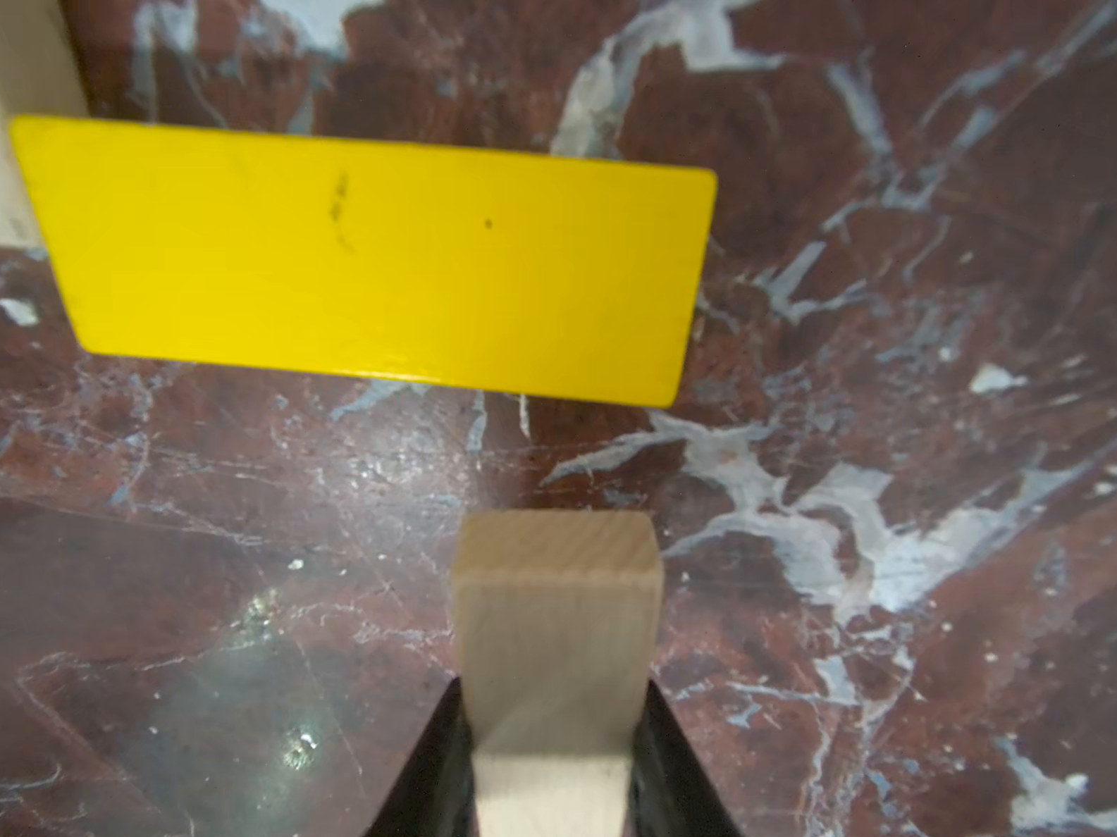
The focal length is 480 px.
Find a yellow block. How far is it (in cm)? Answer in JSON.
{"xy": [444, 265], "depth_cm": 6.3}
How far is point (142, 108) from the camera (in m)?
0.071
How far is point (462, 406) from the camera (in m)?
0.088
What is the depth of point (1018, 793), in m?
0.126
